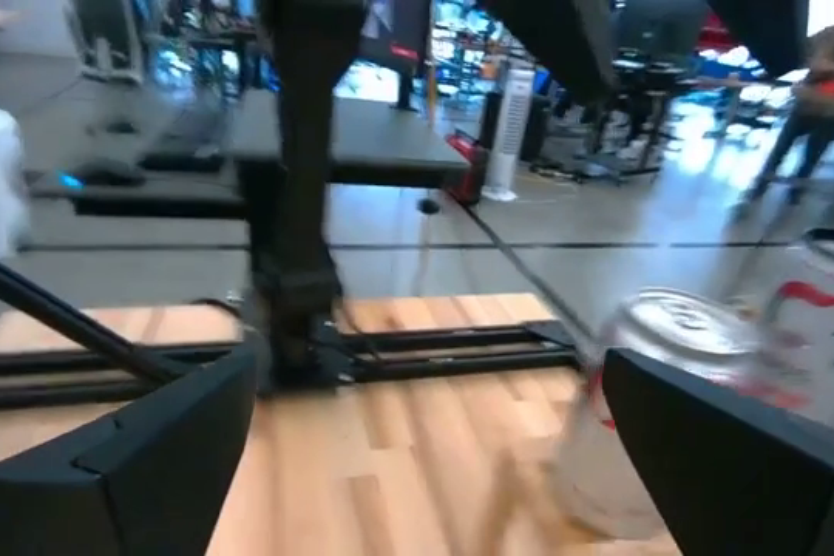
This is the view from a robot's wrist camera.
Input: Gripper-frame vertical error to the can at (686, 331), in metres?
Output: 0.043 down
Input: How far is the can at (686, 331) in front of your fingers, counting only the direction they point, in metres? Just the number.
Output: 0.105
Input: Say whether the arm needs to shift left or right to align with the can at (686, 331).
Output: right
